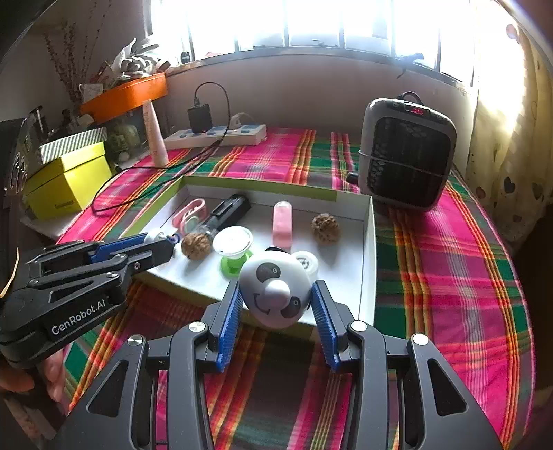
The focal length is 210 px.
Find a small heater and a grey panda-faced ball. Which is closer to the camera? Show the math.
Small heater: at (408, 141), depth: about 18.2 cm
Grey panda-faced ball: at (275, 285), depth: about 10.4 cm
Compare the depths: 10.4 < 18.2
Closer to the camera: grey panda-faced ball
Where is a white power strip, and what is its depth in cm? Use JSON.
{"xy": [248, 135], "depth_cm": 39.5}
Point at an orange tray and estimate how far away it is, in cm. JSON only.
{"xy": [125, 97], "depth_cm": 34.6}
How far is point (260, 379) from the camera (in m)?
0.124
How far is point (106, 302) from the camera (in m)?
0.075
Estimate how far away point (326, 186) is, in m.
0.283
